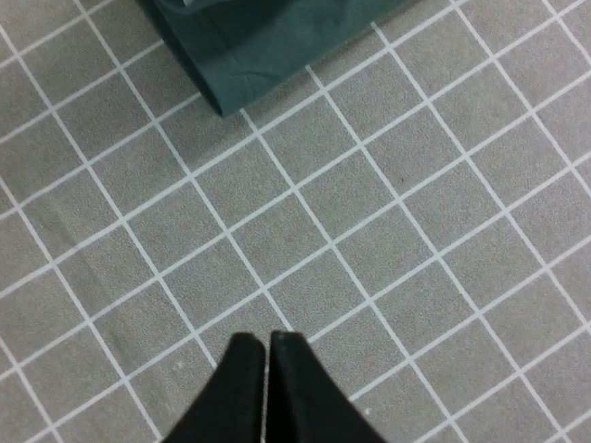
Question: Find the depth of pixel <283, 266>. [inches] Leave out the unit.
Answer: 13.9

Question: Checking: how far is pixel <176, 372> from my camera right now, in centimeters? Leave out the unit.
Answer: 34.3

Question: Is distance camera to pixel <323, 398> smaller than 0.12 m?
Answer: yes

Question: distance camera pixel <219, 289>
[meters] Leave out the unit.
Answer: 0.349

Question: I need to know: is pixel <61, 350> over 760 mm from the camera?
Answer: no

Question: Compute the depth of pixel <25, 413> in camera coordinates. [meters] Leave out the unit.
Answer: 0.335

